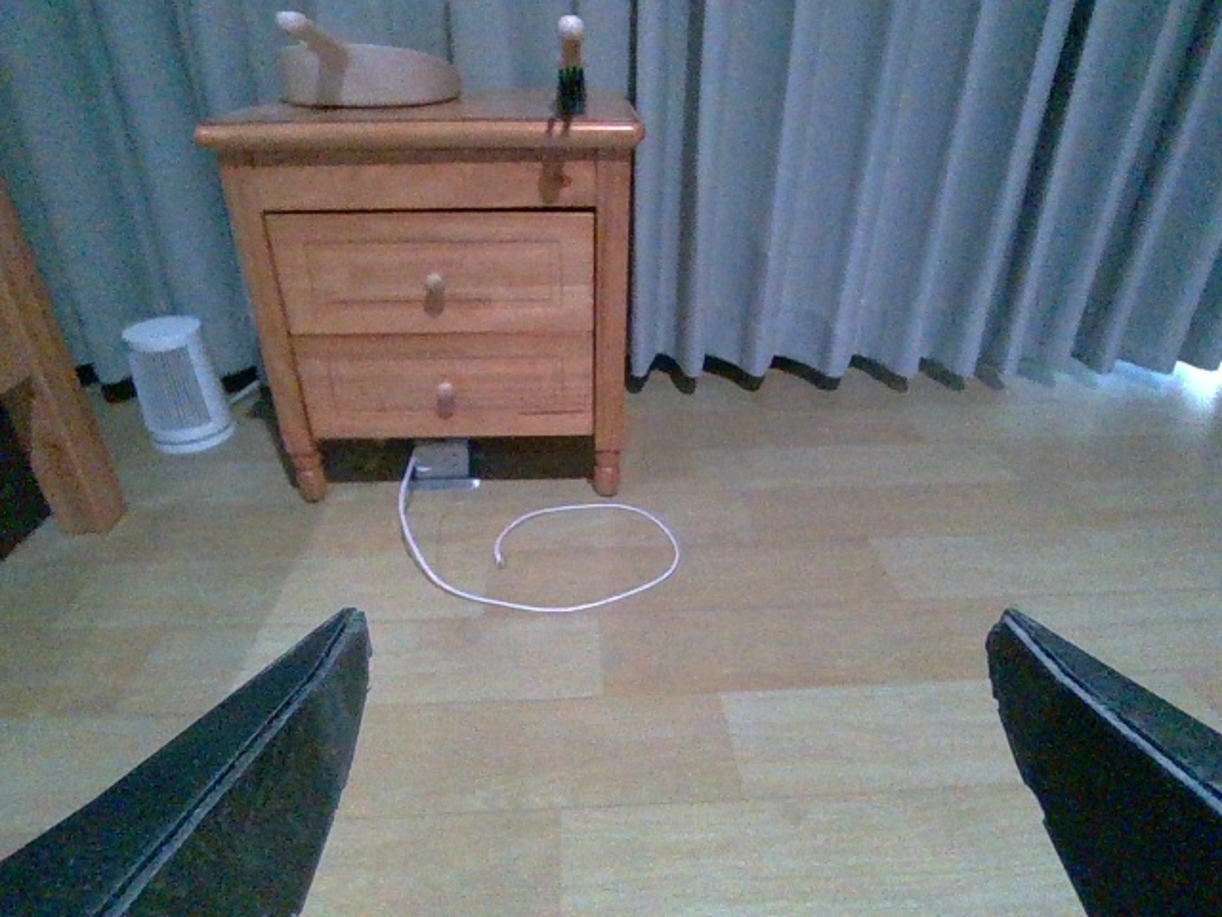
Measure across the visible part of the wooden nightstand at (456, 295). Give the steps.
True span ≈ 45.0 cm
Edges: (253, 298), (627, 293)
Span in pixels = √((627 - 253)² + (298 - 293)²) = 374 px
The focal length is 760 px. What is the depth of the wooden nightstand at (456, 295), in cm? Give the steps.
Depth = focal length · true span / span in pixels = 760 · 45.0 / 374 = 91.4 cm
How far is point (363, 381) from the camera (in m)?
0.98
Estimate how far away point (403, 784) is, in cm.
69.5
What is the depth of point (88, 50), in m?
1.05
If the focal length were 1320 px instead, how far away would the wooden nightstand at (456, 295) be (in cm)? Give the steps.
Depth = focal length · true span / span in pixels = 1320 · 45.0 / 374 = 158.8 cm
